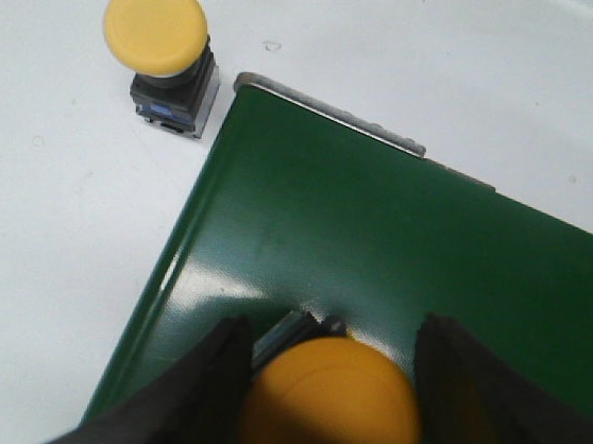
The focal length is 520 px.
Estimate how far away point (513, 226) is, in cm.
21.2
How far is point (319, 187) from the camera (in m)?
0.205
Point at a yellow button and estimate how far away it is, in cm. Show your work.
Pixel: (156, 37)
Edge pixels: (105, 38), (206, 38)
Size in the image = 206 - 105 = 101 px
True size ~ 3.7 cm
Depth = focal length * true size / size in the image = 520 * 3.7 / 101 = 19.0 cm
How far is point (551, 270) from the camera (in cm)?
21.2
